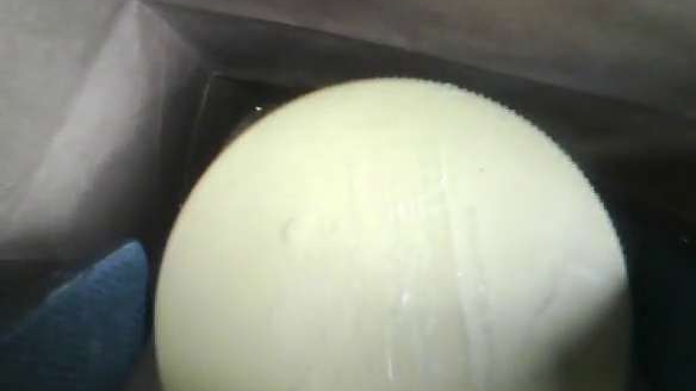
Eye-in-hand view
Find: distance between gripper tips and the yellow-lidded jar at [393, 281]. Answer: The straight-line distance between the gripper tips and the yellow-lidded jar at [393, 281] is 0.055 m.
